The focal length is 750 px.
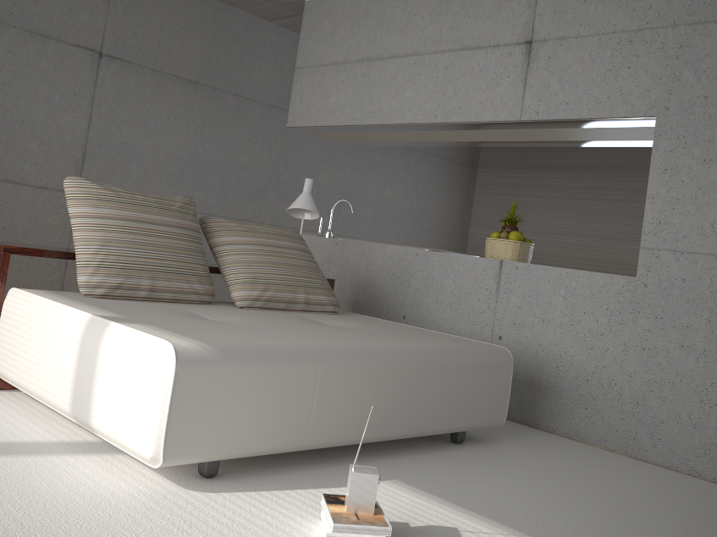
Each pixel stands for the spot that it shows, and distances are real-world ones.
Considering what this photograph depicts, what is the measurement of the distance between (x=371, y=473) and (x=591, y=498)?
53.7 inches

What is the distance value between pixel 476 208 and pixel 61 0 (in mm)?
5960

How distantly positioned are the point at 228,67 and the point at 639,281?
15.2 feet

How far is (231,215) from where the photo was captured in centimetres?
752

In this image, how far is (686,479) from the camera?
393 cm

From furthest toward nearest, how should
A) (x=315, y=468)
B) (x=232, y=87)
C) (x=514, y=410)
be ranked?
(x=232, y=87) > (x=514, y=410) > (x=315, y=468)

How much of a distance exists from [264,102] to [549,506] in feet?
18.1

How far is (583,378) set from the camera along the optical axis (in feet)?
14.8

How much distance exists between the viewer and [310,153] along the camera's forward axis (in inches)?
320

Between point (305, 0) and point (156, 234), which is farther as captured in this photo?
point (305, 0)

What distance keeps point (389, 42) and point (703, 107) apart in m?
2.63

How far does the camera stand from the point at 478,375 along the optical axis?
12.8 ft

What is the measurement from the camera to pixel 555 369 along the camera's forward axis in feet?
15.2

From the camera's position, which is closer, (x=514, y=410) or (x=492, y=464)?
(x=492, y=464)

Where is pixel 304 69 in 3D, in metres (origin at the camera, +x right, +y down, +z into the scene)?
(-0.49, -1.79, 6.64)

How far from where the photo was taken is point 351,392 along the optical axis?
3.27 metres

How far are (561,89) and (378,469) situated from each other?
278 cm

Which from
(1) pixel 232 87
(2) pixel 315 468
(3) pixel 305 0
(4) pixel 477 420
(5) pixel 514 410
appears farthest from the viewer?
(1) pixel 232 87

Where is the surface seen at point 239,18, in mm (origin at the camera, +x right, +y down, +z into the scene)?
(-1175, -2480, 7294)

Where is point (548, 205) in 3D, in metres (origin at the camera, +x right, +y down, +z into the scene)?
(2.42, -0.81, 9.42)

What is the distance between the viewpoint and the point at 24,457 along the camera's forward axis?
2859 mm

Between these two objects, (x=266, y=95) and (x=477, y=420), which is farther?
(x=266, y=95)

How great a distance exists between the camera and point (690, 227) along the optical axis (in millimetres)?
4118
